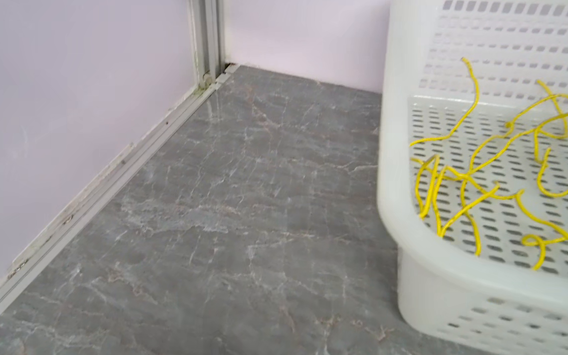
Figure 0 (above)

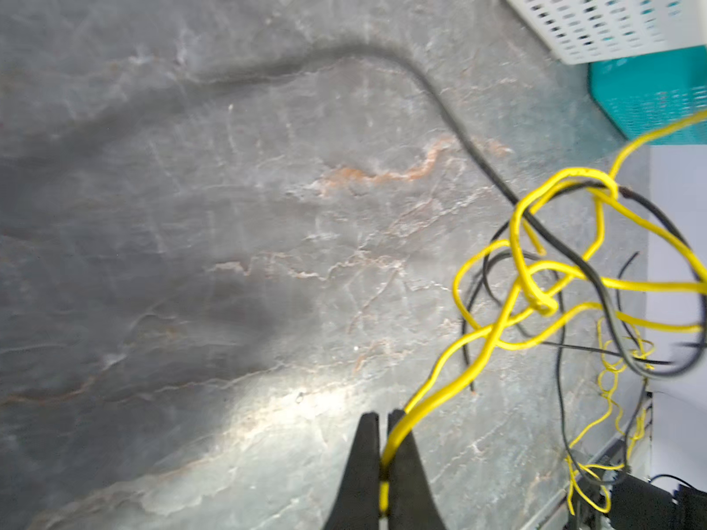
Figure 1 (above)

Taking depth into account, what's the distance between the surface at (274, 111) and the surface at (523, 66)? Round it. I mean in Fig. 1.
That's roughly 23 centimeters.
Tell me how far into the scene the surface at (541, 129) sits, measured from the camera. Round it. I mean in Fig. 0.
Estimated at 38 centimeters.
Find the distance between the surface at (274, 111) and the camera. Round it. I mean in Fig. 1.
Approximately 13 centimeters.
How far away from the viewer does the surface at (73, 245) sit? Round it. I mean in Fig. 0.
The depth is 24 centimeters.
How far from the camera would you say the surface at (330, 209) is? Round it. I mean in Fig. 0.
Around 29 centimeters.
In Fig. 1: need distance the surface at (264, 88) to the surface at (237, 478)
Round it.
The distance is about 15 centimeters.
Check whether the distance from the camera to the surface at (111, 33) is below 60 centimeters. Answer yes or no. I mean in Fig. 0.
yes
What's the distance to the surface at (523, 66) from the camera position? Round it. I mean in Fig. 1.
Looks like 24 centimeters.
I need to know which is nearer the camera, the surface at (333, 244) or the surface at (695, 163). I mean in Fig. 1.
The surface at (333, 244) is nearer the lens.
